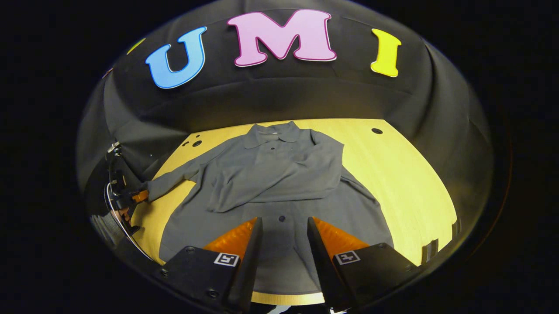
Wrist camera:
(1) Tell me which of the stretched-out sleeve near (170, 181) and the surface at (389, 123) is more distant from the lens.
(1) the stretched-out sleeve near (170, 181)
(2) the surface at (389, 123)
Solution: 2
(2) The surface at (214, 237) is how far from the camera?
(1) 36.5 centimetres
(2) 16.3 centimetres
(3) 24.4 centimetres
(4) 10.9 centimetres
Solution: 3
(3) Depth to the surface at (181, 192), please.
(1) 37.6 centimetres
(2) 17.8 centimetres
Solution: 1
